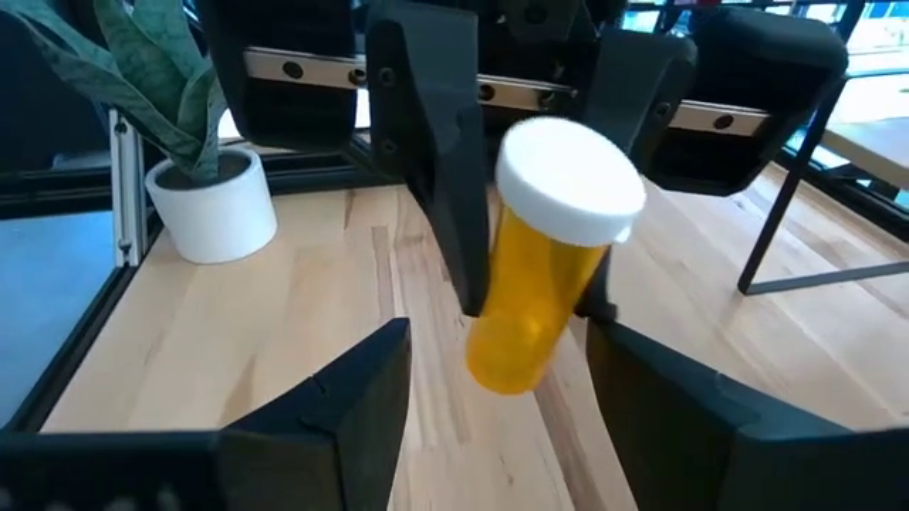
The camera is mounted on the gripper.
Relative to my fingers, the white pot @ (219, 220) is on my left.
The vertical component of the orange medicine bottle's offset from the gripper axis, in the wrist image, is four centimetres up.
